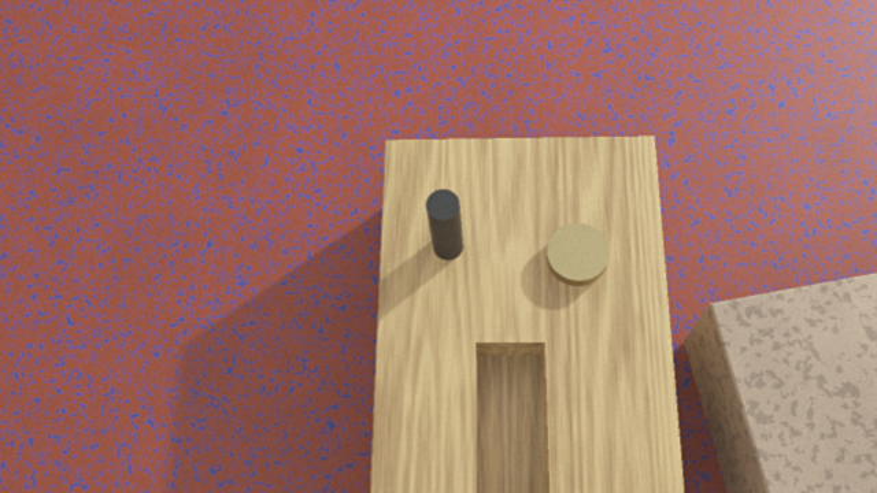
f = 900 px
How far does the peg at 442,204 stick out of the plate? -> 36 mm
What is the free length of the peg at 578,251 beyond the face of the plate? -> 6 mm
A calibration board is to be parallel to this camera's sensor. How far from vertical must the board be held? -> 68°
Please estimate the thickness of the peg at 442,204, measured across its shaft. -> 11 mm
